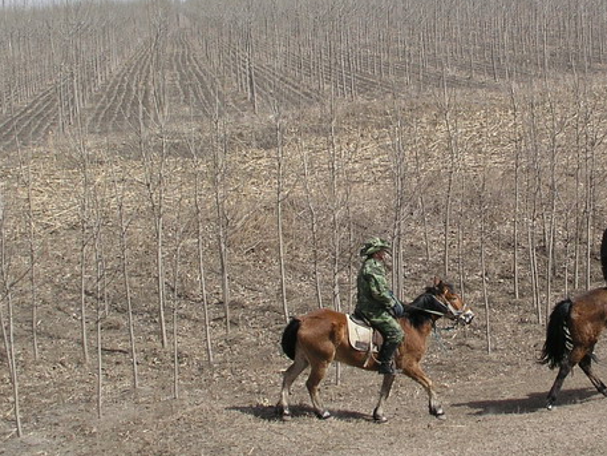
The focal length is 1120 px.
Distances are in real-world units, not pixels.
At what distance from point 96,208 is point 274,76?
2108 centimetres

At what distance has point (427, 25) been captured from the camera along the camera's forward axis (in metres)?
38.2

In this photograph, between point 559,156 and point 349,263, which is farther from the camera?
point 559,156

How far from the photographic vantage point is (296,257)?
15.7 metres

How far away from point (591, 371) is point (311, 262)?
535cm

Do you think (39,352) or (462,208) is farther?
(462,208)

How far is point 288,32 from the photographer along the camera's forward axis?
1473 inches

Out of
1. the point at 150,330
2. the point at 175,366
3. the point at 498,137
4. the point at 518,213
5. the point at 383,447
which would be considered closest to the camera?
the point at 383,447

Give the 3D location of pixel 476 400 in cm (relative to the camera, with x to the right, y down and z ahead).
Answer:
(175, 175, 1118)

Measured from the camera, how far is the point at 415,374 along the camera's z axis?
10.5 meters

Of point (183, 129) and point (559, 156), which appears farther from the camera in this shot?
point (183, 129)

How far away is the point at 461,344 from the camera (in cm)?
1328

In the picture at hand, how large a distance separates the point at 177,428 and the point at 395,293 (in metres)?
3.90

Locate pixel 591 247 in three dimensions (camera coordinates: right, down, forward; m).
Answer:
(4.10, 0.28, 15.57)

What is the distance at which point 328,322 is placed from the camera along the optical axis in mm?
10263

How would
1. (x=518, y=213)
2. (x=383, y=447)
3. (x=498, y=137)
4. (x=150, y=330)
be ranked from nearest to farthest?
(x=383, y=447) → (x=150, y=330) → (x=518, y=213) → (x=498, y=137)

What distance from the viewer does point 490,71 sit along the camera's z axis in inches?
1240

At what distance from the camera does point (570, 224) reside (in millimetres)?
16791

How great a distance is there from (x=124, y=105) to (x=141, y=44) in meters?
16.6

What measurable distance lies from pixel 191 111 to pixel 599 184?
12.1 metres

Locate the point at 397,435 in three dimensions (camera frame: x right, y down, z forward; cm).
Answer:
(84, 185, 988)

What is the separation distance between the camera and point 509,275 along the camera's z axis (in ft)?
49.9

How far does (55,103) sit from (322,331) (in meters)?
21.8
